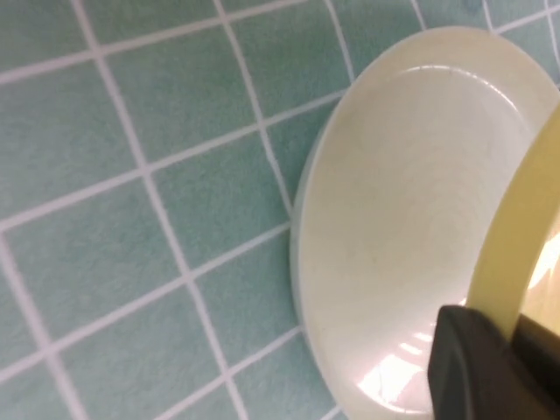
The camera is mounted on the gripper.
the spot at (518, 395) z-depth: 0.078 metres
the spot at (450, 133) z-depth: 0.266 metres
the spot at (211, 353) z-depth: 0.207 metres
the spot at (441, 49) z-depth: 0.254 metres
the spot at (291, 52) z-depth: 0.229 metres
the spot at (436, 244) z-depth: 0.262 metres
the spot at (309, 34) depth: 0.234 metres
